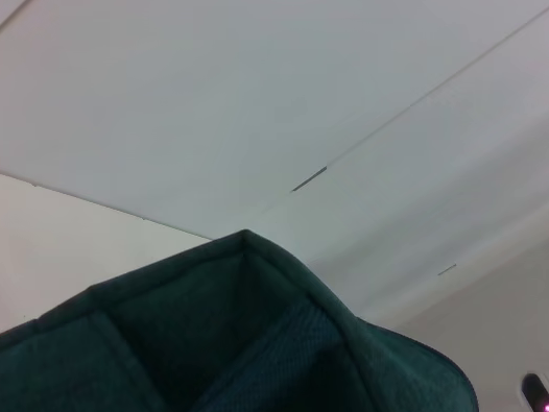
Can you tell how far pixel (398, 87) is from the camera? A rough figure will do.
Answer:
Relative to the camera, pixel (398, 87) sits at a depth of 57 centimeters.
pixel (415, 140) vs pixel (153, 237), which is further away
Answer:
Of pixel (415, 140) and pixel (153, 237), the one sitting further away is pixel (415, 140).
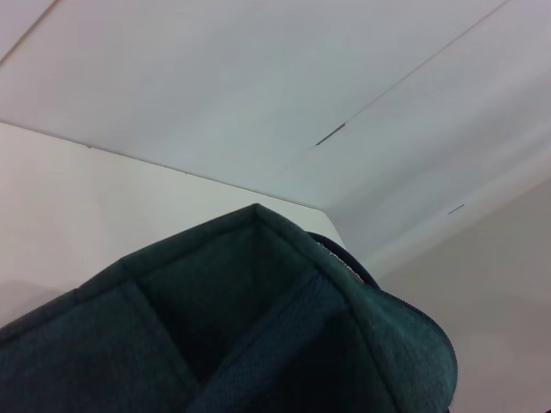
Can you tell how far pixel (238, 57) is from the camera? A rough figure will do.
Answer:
Relative to the camera, pixel (238, 57) sits at a depth of 43 centimeters.
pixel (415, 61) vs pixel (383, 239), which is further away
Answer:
Of pixel (415, 61) and pixel (383, 239), the one sitting further away is pixel (383, 239).
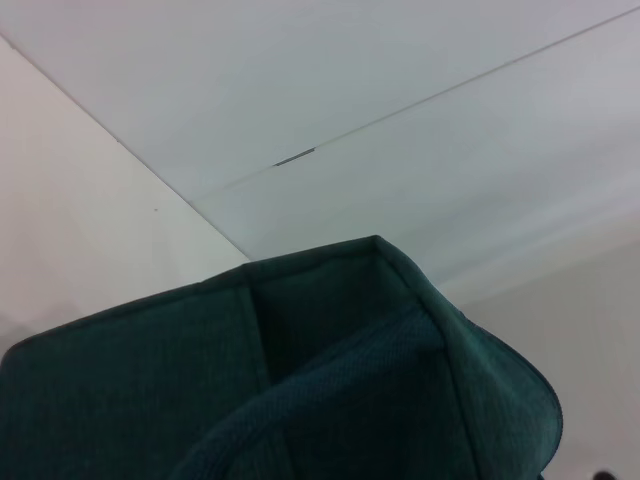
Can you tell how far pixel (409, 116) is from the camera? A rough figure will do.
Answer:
Relative to the camera, pixel (409, 116) sits at a depth of 61 centimeters.
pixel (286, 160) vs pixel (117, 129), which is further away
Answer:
Of pixel (286, 160) and pixel (117, 129), the one sitting further away is pixel (286, 160).
